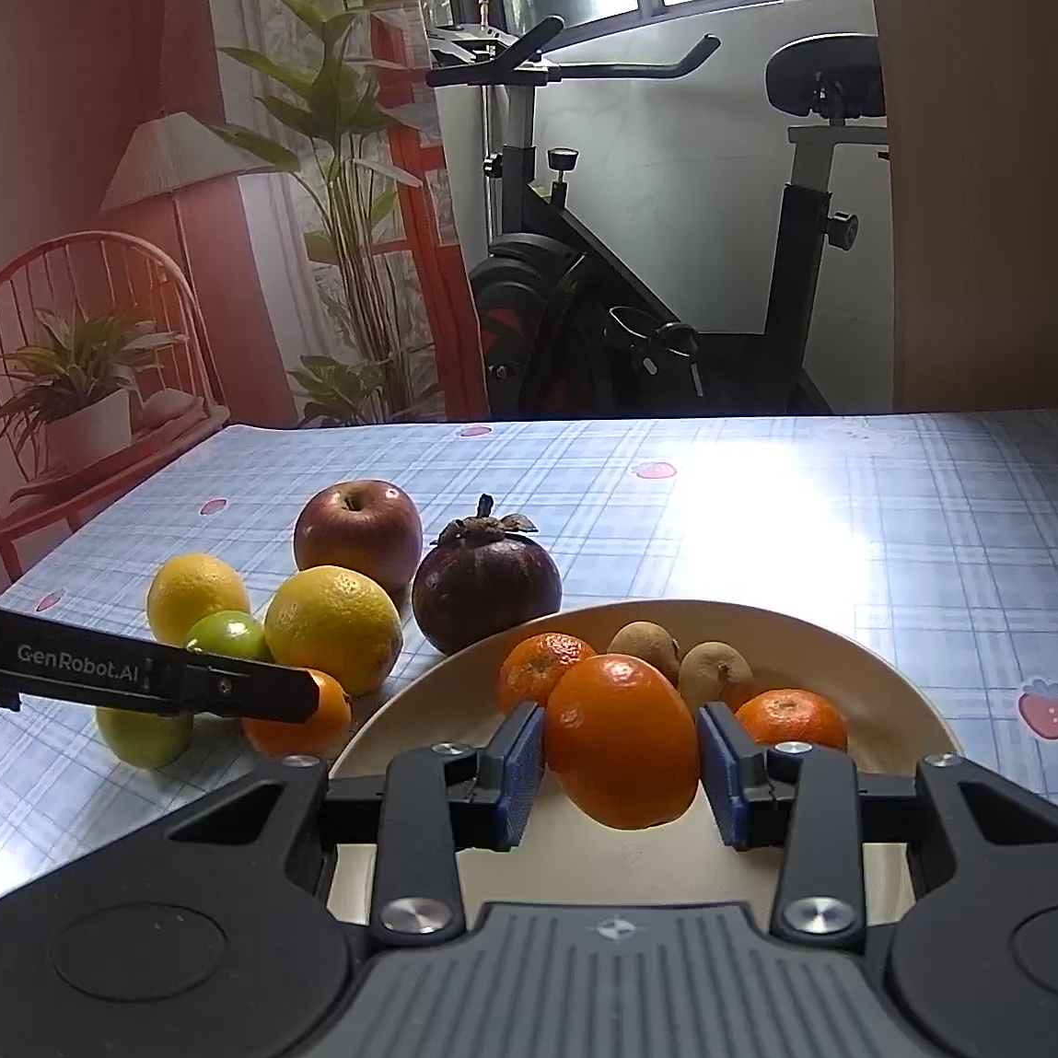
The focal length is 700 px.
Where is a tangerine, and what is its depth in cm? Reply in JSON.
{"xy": [619, 728], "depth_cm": 13.2}
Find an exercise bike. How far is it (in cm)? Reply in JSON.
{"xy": [577, 338], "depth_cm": 120.5}
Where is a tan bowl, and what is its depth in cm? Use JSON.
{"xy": [567, 861], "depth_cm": 19.3}
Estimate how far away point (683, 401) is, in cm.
107.5
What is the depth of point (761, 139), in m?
1.09
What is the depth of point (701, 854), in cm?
18.9
